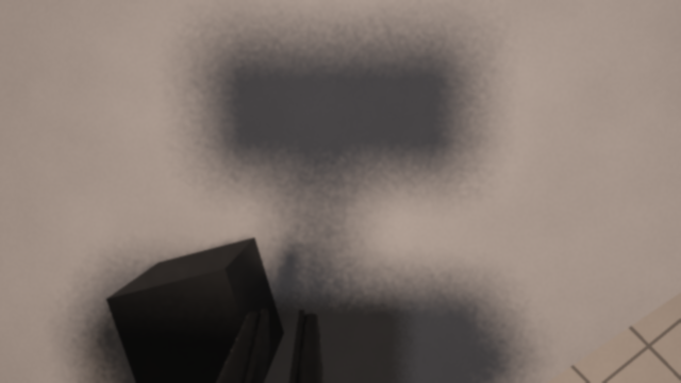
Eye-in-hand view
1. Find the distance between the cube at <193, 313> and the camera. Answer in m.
around 0.120 m
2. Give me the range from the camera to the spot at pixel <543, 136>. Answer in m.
around 0.138 m
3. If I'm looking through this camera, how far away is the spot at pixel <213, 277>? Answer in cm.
around 11.8 cm
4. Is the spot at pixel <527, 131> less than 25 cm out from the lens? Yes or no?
yes
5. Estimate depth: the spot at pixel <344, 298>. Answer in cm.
around 14.8 cm
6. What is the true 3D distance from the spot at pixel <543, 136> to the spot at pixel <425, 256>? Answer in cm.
around 4.5 cm
